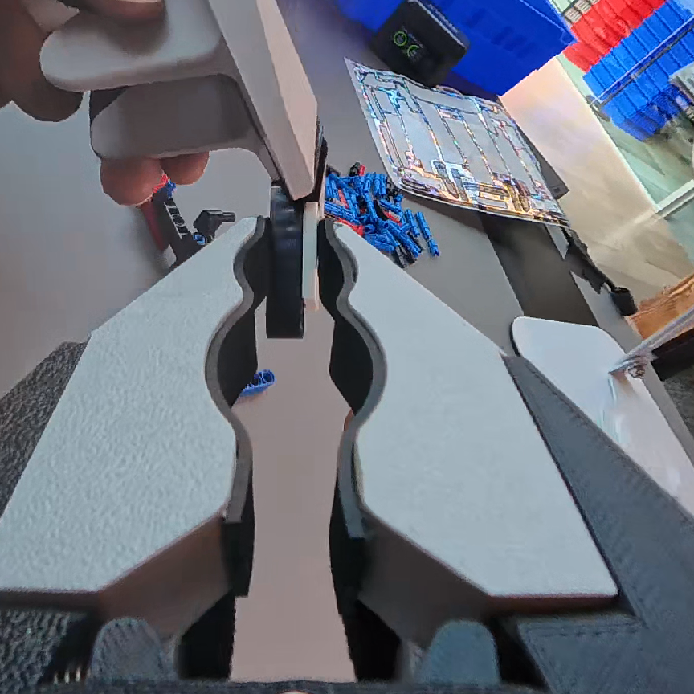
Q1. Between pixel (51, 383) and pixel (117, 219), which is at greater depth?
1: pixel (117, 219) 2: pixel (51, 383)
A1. 1

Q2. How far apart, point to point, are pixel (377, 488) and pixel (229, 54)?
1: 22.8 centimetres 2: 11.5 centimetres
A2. 2

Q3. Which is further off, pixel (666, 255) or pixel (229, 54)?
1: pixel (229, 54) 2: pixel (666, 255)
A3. 2

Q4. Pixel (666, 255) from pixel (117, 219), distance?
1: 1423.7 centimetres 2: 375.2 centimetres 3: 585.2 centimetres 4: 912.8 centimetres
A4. 2

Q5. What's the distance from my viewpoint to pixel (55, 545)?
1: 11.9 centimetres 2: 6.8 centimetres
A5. 2

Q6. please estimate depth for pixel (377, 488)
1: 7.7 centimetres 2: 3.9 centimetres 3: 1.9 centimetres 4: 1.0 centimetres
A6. 1

